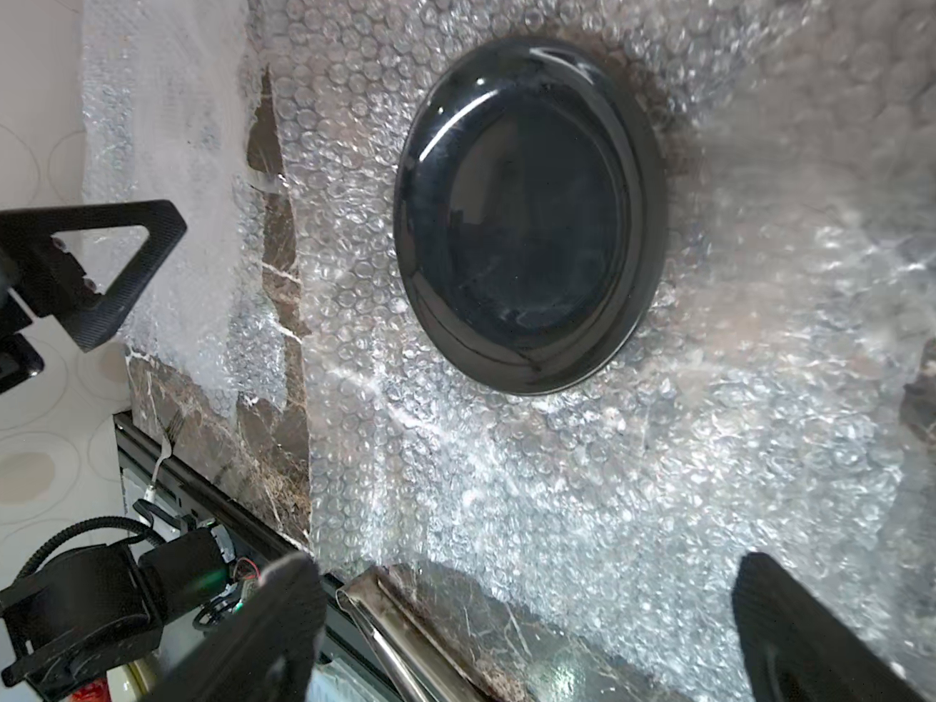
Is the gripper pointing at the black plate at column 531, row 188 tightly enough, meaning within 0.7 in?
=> no
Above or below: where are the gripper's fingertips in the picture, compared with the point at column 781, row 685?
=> above
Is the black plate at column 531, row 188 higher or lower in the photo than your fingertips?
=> higher
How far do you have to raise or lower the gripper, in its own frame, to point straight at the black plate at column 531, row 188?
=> up 1.3 in
